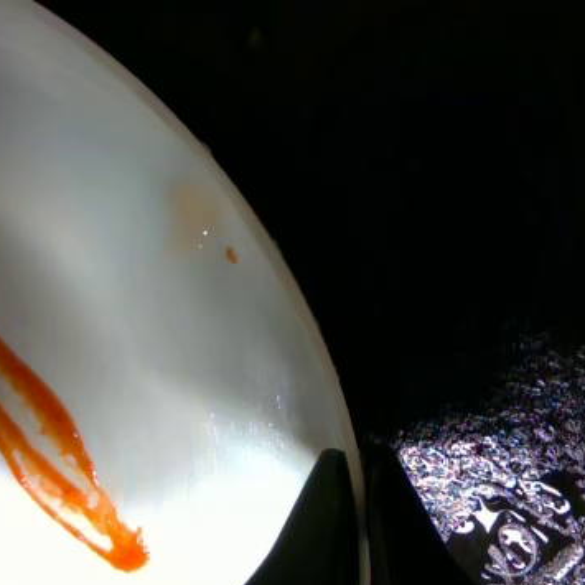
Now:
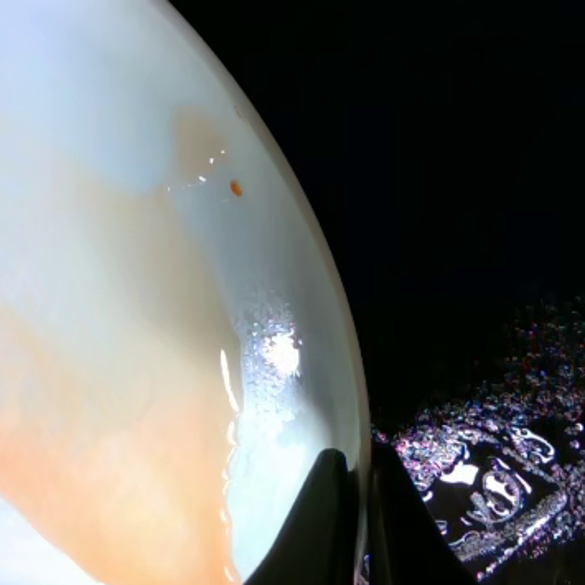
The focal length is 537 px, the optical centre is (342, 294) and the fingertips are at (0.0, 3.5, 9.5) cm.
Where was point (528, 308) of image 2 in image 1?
[532, 366]
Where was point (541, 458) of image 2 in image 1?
[555, 511]
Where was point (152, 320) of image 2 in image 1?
[159, 371]
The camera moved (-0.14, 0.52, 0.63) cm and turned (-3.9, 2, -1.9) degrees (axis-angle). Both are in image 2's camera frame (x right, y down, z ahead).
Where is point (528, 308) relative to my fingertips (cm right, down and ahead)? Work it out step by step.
Same point in image 1: (532, 366)
Lens distortion: small
Corrected for the turn = (532, 366) rotated by (3.9, -2, 1.9) degrees = (508, 334)
Disparity in y = 334 - 308 = 26 px
Pixels from centre = 334 - 294 = 40 px
Depth = (focal length · move down - pixels from centre · move ahead) / disparity = (537 · 0.52 - 40 · 0.63) / 26 = (279.24 - 25.2) / 26 = 254.04 / 26 = 9.8 cm
Right of the camera = (x - centre x) · depth / focal length = (528 - 342) · 9.8 / 537 = 3.4 cm
Down from the camera = (y - centre y) · depth / focal length = (308 - 294) · 9.8 / 537 = 0.3 cm
From the fingertips = (right, down, depth) - fingertips = (3.4, 0.3, 9.8) - (0.0, 3.5, 9.5) = (3.4, -3.2, 0.3) cm
Would the fingertips close on that exact spot? no
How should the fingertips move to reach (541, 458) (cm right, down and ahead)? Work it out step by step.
Same point in image 1: (555, 511)
Lens distortion: small, but the shift is too small to rely on once the turn is undone
Depth by eye ≈ 10.2 cm
Right of the camera = (x - centre x) · depth / focal length = (541 - 342) · 10.2 / 537 = 3.8 cm
Down from the camera = (y - centre y) · depth / focal length = (458 - 294) · 10.2 / 537 = 3.1 cm
From the fingertips = (right, down, depth) - fingertips = (3.8, 3.1, 10.2) - (0.0, 3.5, 9.5) = (3.8, -0.4, 0.7) cm
Would the fingertips close on that exact spot? maybe
